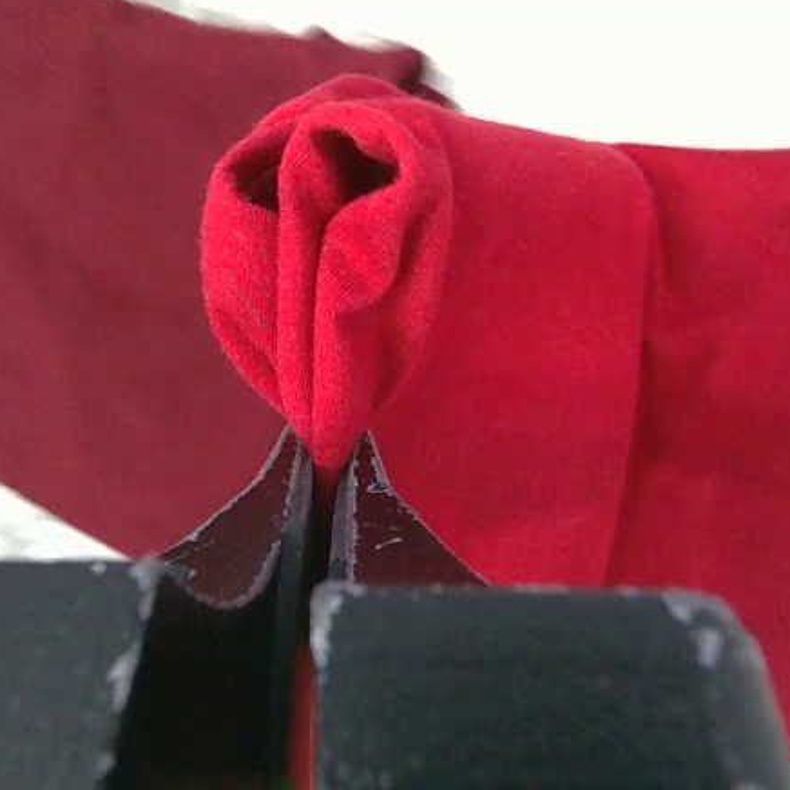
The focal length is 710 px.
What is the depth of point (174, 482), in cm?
25.9
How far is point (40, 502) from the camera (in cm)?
28.5
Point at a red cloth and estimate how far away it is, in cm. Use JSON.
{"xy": [19, 317], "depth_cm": 28.9}
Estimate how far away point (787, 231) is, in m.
0.205
